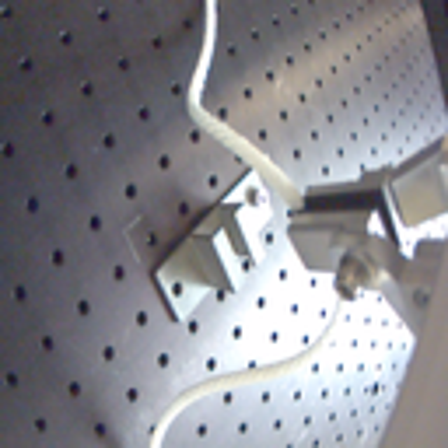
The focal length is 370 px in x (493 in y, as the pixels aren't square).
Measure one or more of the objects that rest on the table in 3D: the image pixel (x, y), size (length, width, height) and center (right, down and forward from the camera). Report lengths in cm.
silver metal bracket: [225, 246], [8.9, 4.2, 2.9], [0.6, 1.4, 22.5] cm

